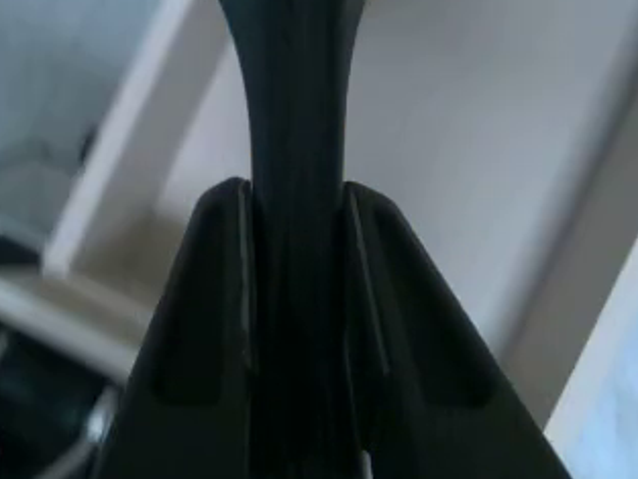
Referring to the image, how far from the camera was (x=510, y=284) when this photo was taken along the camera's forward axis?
584mm

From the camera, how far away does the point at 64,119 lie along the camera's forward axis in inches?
39.31

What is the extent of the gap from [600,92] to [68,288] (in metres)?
0.46

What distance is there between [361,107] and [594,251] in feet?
0.71

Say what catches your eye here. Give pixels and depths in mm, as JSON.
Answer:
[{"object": "open drawer", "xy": [516, 60], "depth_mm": 586}]

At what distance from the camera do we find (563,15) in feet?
1.92

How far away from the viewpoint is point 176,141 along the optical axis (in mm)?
547

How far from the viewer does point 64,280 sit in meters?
0.44

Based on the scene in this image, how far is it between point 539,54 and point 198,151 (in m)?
0.30

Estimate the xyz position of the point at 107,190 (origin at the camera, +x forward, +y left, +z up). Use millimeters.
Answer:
(440, 145, 33)

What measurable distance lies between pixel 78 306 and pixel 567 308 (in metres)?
0.34

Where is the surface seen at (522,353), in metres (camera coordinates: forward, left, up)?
(0.547, -0.158, -0.089)

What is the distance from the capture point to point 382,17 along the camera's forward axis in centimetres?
58.3

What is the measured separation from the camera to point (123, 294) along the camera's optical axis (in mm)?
470

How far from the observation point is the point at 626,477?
965mm
